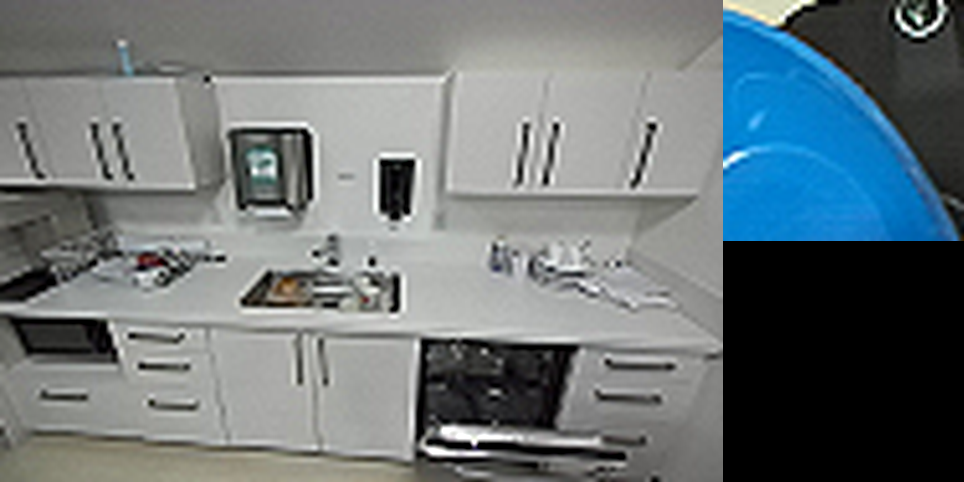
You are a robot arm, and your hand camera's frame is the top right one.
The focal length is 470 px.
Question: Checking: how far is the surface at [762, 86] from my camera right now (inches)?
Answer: 6.5 inches.

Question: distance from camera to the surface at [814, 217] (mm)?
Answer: Roughly 176 millimeters.

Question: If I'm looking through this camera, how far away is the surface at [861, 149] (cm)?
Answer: Estimated at 15.8 centimeters.

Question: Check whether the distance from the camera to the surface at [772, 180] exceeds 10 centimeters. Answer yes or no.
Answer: Yes

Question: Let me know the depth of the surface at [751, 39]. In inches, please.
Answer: 5.8 inches, roughly.

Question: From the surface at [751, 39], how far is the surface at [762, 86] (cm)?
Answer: Roughly 2.3 centimeters in a straight line.

